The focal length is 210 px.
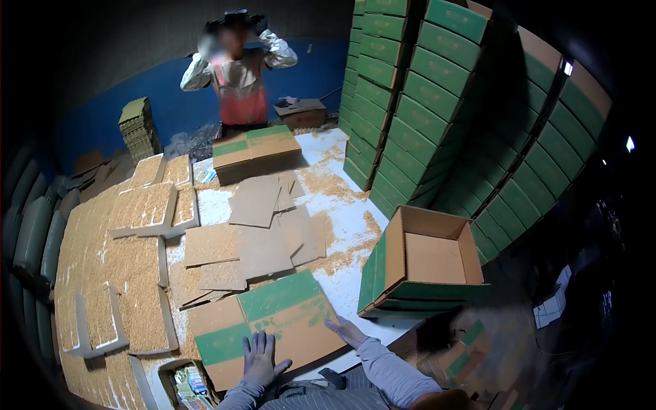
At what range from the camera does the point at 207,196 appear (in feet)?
3.009

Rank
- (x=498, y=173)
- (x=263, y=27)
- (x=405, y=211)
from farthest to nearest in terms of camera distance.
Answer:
(x=263, y=27) > (x=498, y=173) > (x=405, y=211)

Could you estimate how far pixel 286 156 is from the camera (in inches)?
39.71

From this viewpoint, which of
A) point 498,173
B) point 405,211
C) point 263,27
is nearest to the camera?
point 405,211

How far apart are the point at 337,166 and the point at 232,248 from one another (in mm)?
686

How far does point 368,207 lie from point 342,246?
255 millimetres

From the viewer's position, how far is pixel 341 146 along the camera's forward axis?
1.229 m

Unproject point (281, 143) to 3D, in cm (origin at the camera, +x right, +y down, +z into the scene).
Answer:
(-18.5, -29.1, 101.0)

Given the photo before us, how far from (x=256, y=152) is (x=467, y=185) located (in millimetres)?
948

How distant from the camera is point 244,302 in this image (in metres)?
0.548

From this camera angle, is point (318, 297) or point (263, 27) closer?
point (318, 297)

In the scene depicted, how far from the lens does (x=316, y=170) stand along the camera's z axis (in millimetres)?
1085

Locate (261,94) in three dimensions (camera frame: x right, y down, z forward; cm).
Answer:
(-31.8, -59.2, 101.4)

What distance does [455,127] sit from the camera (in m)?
0.500

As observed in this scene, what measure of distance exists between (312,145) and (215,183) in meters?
0.602

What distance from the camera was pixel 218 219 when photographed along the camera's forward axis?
33.24 inches

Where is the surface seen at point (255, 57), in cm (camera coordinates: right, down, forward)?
(-34.7, -78.4, 90.7)

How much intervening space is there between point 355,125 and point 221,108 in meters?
0.711

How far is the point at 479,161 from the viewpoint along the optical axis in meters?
0.605

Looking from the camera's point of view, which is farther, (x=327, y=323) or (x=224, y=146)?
(x=224, y=146)

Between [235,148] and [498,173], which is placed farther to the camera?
[235,148]

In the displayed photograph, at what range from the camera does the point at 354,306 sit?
25.53 inches

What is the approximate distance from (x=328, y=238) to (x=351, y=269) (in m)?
0.152
